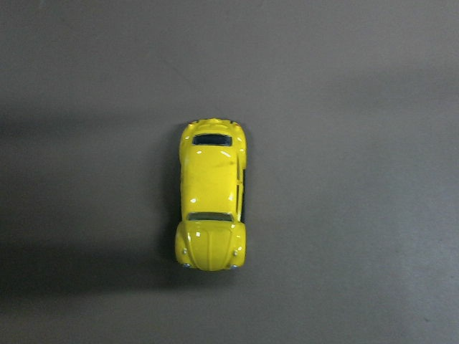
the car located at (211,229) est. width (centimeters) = 4.1
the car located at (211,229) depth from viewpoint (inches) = 8.2
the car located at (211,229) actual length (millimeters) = 100
